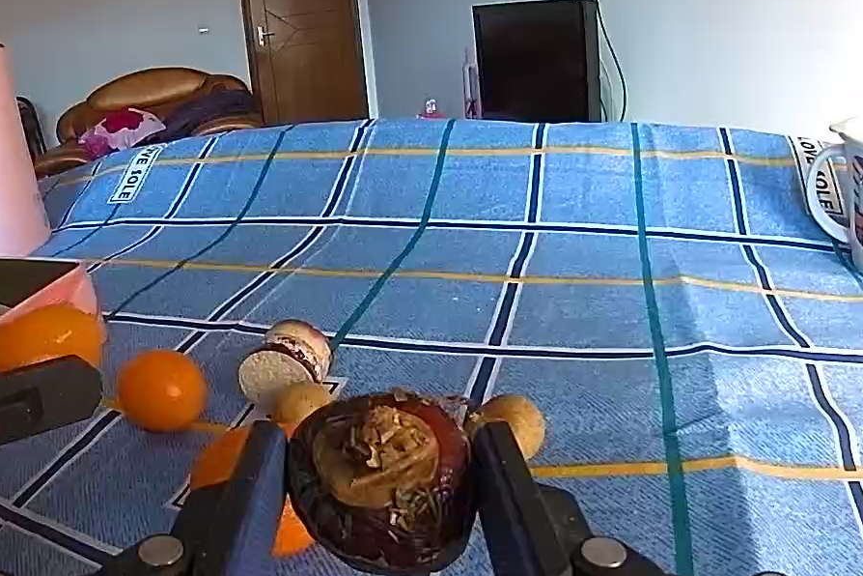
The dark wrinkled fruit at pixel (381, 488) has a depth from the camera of 0.100 m.
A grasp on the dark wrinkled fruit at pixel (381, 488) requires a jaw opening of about 0.033 m.
